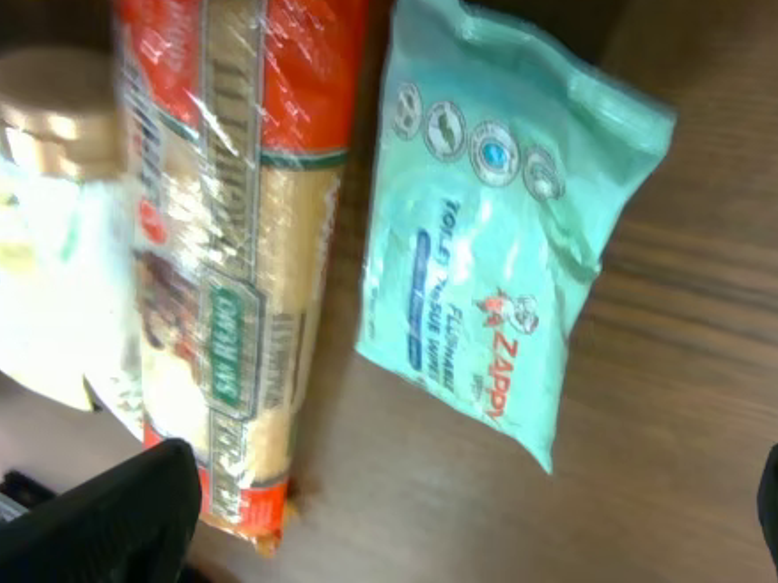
If the arm swaps the places of the teal packet near (523, 146) and the orange spaghetti pack near (240, 27), which way does the orange spaghetti pack near (240, 27) travel in the image, left or right? right
If the gripper pulled the orange spaghetti pack near (240, 27) sideways toward itself, which way would the orange spaghetti pack near (240, 27) slide, right or left, from the camera's view? right
If I pad the canvas so the teal packet near (523, 146) ends up centred, which side needs the extra padding, left or right? right
A curtain is lowered over the photo from its top edge. Which of the orange spaghetti pack near (240, 27) or the teal packet near (523, 146) gets covered first? the orange spaghetti pack
